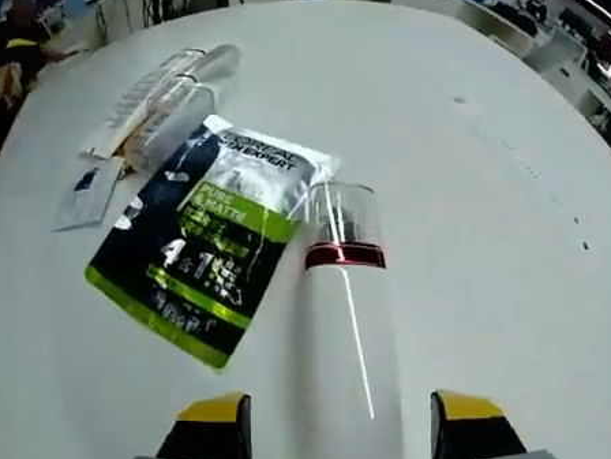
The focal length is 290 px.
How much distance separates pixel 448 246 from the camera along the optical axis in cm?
18.0

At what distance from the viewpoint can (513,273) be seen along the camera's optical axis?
17.3 centimetres

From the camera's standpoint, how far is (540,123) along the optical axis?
0.330 metres

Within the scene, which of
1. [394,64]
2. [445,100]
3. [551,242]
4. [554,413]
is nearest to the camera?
[554,413]

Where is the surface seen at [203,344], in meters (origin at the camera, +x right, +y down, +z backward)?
(-0.054, 0.057, -0.135)

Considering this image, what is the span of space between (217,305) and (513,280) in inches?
7.89

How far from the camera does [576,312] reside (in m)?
0.158

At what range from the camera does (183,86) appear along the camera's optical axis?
0.721 ft

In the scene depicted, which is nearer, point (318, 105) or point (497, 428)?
point (497, 428)

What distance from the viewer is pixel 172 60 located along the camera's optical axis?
250 millimetres

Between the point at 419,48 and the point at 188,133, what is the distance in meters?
0.406

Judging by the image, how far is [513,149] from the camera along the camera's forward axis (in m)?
0.263

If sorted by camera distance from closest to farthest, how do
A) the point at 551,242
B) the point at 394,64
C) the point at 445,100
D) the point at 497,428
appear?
1. the point at 497,428
2. the point at 551,242
3. the point at 445,100
4. the point at 394,64

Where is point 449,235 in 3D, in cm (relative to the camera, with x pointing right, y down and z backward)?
(10.0, 0.2, -18.5)

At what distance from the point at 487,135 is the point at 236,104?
264 mm

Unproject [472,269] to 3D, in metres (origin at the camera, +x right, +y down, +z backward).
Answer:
(0.113, 0.025, -0.172)

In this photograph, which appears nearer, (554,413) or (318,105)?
(554,413)

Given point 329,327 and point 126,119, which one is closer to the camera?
point 329,327

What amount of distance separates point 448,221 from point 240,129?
6.94 inches

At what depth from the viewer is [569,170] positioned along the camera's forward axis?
0.273m

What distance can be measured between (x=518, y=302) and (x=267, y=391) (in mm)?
178

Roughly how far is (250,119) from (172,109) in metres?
0.069

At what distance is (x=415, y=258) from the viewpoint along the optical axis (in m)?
0.173
